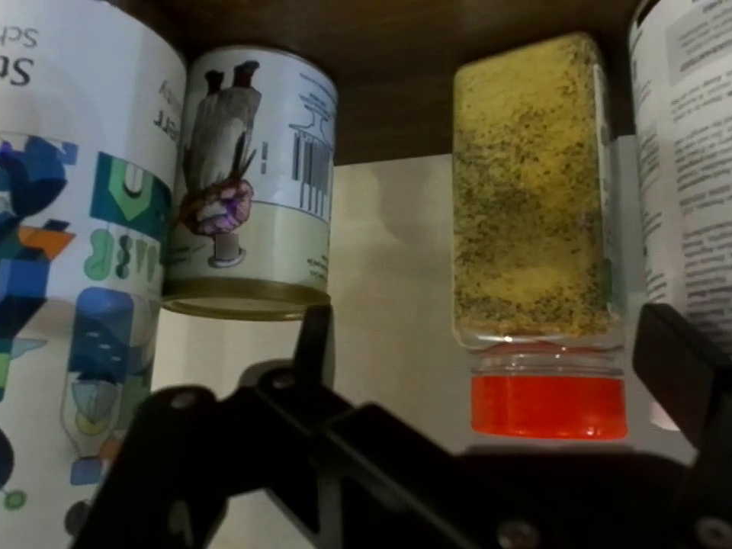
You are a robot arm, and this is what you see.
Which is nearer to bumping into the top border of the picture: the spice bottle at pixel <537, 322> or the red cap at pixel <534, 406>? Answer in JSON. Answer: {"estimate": "the spice bottle"}
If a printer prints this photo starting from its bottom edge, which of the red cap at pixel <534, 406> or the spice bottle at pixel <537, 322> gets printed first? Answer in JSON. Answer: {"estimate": "the red cap"}
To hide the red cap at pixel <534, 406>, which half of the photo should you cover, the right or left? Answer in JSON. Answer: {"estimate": "right"}
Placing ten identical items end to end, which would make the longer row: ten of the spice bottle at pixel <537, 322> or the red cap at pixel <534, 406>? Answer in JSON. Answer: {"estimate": "the spice bottle"}
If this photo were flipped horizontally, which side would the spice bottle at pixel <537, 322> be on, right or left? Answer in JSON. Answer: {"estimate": "left"}
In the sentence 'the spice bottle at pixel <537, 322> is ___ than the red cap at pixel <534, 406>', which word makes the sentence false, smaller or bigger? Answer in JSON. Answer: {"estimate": "smaller"}
